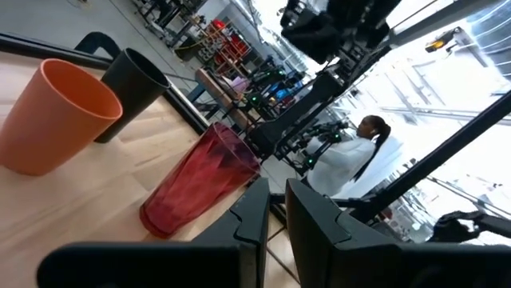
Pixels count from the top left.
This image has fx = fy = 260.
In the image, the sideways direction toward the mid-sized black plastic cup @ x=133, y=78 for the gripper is left.
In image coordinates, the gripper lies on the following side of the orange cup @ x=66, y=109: right.
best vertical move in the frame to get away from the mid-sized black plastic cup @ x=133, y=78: down
